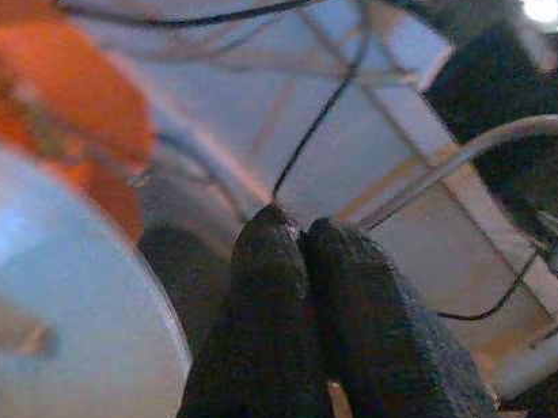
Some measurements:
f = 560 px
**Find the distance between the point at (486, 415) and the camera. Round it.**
approximately 6 centimeters

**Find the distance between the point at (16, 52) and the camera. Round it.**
approximately 38 centimeters

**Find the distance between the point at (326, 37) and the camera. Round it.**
approximately 53 centimeters

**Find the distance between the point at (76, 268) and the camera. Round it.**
approximately 23 centimeters

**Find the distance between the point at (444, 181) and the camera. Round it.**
approximately 63 centimeters

